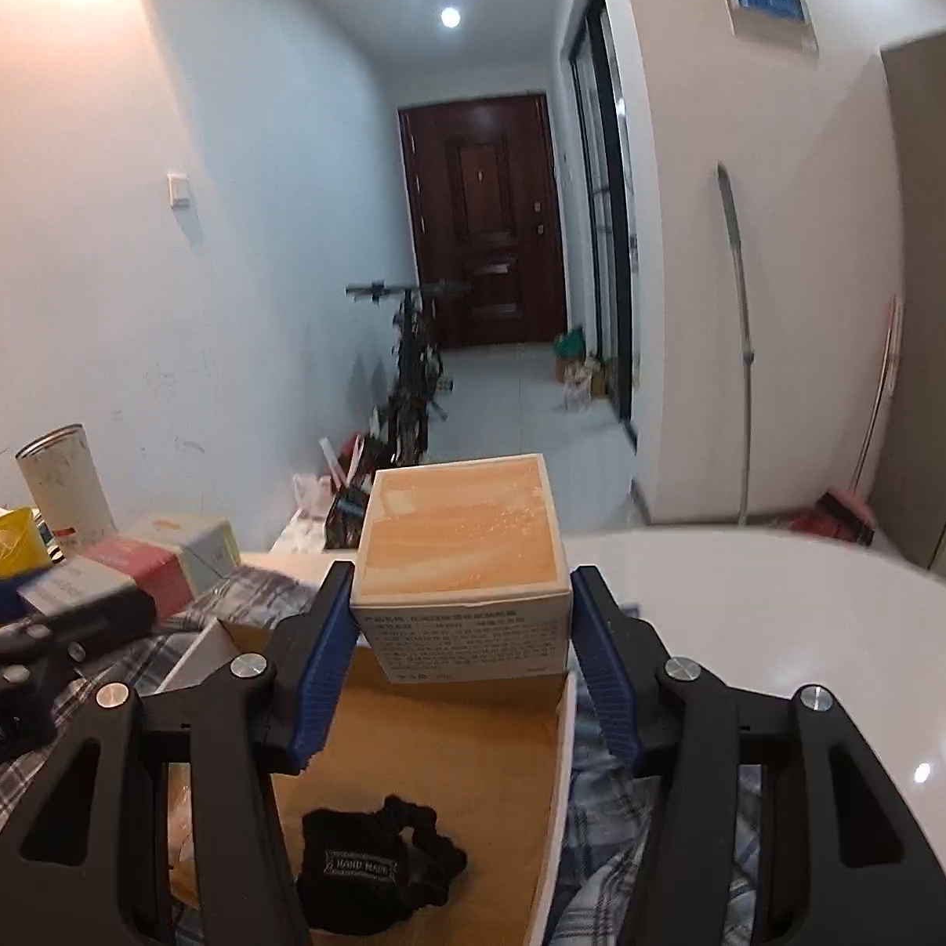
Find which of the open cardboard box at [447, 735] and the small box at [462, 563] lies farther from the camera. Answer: The open cardboard box.
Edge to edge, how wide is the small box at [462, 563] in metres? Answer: ~0.048 meters.
